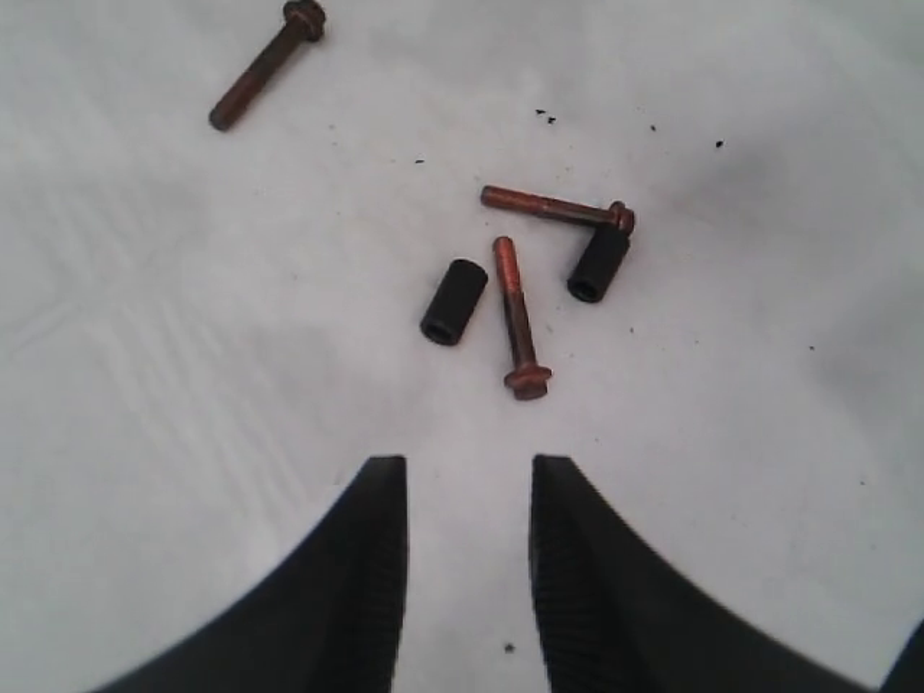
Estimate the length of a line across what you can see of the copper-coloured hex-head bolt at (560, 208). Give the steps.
True size ≈ 6.6 cm
Opposite edges: (482, 198), (619, 216)
Size in pixels = sqrt((619 - 482)^2 + (216 - 198)^2) = 138 px
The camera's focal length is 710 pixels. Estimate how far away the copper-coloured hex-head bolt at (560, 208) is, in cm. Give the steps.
Distance = focal length * true size / size in pixels = 710 * 6.6 / 138 = 34.0 cm
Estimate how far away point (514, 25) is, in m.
0.375
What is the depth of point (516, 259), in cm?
31.7
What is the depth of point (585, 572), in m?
0.082
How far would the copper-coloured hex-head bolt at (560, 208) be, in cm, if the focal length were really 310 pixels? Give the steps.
Distance = focal length * true size / size in pixels = 310 * 6.6 / 138 = 14.8 cm
